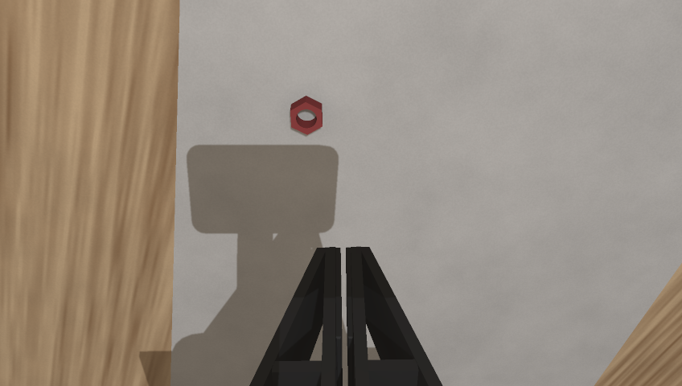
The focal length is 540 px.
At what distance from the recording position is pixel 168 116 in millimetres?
226

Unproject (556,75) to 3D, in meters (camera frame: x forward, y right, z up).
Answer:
(0.219, 0.087, 0.048)

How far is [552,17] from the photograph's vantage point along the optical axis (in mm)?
206

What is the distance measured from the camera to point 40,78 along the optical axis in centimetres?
21.6

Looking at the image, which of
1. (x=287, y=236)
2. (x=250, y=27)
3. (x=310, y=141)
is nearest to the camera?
(x=250, y=27)

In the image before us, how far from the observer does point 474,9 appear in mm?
204

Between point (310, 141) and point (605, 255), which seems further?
point (605, 255)

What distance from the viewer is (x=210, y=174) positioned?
24.2cm

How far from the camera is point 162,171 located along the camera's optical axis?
24.2 cm

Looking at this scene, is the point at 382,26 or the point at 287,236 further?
the point at 287,236

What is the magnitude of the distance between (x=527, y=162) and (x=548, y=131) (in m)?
0.02

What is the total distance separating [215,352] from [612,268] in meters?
0.22

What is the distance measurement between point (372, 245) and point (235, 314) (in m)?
0.09

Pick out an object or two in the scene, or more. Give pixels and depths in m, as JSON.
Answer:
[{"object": "nut", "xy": [303, 124], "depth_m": 0.225}]

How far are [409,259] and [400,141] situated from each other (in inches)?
2.69

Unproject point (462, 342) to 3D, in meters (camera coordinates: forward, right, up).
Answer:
(0.309, 0.069, -0.086)

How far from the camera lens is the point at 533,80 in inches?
8.66

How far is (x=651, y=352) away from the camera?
0.32m
